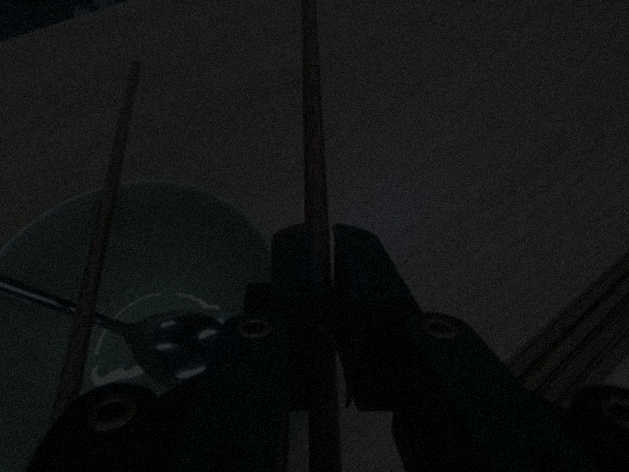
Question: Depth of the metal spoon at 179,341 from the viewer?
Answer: Roughly 176 millimeters.

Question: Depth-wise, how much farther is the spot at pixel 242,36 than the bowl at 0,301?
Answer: Estimated 200 millimeters.

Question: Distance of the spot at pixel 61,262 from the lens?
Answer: Looks like 176 millimeters.

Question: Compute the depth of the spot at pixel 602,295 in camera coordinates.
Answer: The camera is 247 millimeters from the spot at pixel 602,295.

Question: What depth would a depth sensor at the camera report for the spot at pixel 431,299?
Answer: It's about 240 millimeters away.

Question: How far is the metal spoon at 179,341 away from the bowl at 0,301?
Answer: 71 millimeters

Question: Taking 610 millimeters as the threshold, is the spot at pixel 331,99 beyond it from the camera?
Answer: no

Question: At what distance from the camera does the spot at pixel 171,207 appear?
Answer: I'd say 188 millimeters.

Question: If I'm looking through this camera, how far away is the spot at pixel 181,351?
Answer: It's about 175 millimeters away.

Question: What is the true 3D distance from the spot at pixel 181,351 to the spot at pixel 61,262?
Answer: Just about 66 millimeters.

